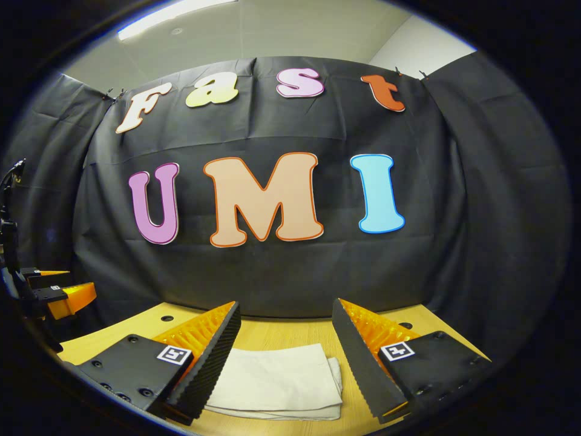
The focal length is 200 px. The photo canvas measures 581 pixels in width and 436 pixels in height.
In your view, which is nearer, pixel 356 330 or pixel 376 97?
pixel 356 330

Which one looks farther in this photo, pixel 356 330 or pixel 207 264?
pixel 207 264

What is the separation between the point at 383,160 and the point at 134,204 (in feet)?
2.894

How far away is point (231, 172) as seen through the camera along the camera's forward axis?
52.4 cm

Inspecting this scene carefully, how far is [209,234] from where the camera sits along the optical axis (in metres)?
0.559

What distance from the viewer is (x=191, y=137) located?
52.8cm

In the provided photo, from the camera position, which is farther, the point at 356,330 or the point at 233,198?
the point at 233,198

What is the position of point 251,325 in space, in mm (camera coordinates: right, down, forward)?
(-137, 433, 585)

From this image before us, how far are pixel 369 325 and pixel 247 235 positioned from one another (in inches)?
19.17

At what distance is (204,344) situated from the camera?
0.248 feet

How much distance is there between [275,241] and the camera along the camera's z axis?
0.552 meters

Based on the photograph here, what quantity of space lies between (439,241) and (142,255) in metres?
1.132

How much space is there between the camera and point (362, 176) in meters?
0.551

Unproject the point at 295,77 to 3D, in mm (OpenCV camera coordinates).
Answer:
(25, -604, 552)

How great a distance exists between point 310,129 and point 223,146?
0.270 meters

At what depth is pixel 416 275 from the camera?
1.808 ft

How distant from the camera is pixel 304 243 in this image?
1.816 feet

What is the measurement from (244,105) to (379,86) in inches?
22.33

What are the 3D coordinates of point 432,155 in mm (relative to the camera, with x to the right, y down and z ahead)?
(562, -282, 583)

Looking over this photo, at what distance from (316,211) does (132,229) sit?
0.685 m

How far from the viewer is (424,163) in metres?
0.579
